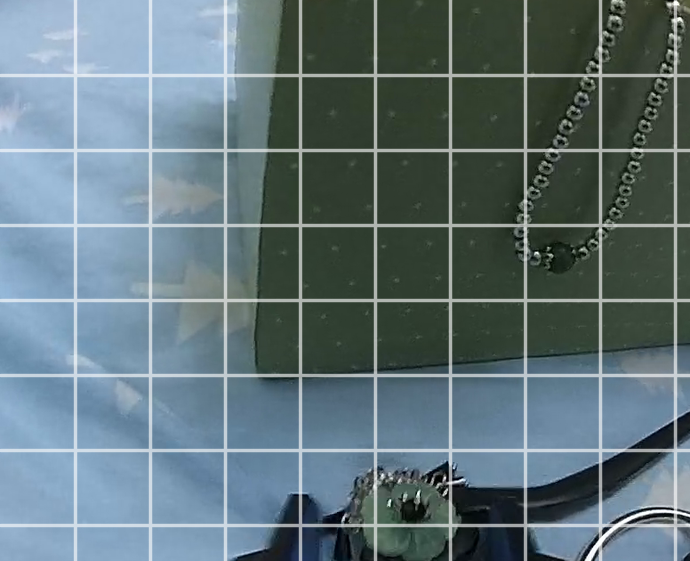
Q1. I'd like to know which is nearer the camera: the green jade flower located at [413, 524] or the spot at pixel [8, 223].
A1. The green jade flower located at [413, 524]

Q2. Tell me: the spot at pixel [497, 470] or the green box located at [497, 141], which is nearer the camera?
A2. The green box located at [497, 141]

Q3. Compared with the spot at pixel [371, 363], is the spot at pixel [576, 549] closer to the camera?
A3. Yes

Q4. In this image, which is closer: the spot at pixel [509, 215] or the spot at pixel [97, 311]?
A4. The spot at pixel [509, 215]

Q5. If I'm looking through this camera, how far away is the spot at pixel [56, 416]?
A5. 120 millimetres

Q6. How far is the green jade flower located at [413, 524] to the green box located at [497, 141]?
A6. 77 millimetres

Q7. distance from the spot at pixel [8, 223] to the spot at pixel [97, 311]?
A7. 63 millimetres

